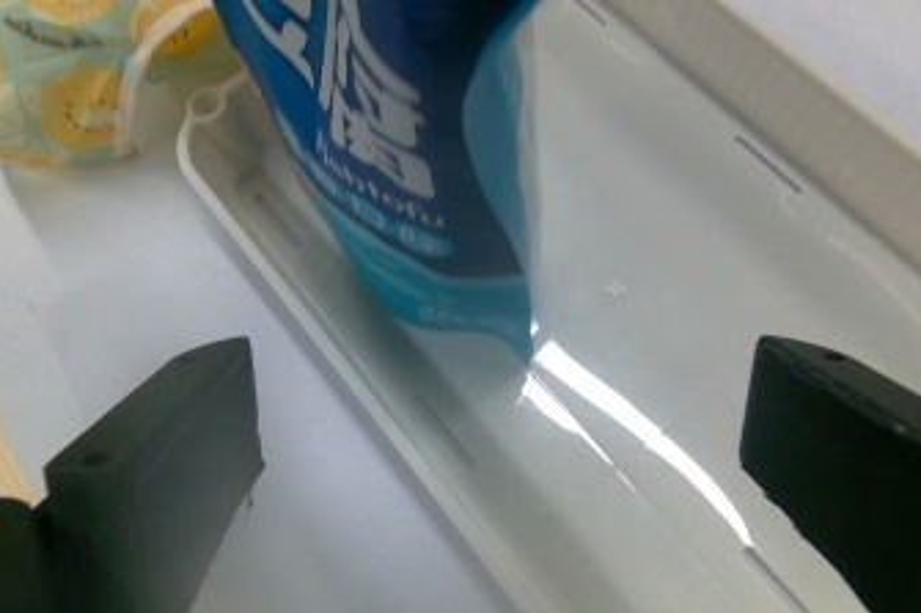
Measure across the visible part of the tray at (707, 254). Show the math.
Real size ≈ 20.4 cm
Opposite edges: (418, 479), (813, 168)
Apparent size = √((813 − 418)² + (479 − 168)²) = 503 px
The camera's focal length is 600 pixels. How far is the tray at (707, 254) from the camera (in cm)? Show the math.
Depth = focal length × real size / apparent size = 600 × 20.4 / 503 = 24.3 cm
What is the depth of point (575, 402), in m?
0.23
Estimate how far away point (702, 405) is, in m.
0.22
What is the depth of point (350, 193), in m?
0.14
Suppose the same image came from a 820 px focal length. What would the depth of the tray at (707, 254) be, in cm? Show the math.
Depth = focal length × real size / apparent size = 820 × 20.4 / 503 = 33.3 cm
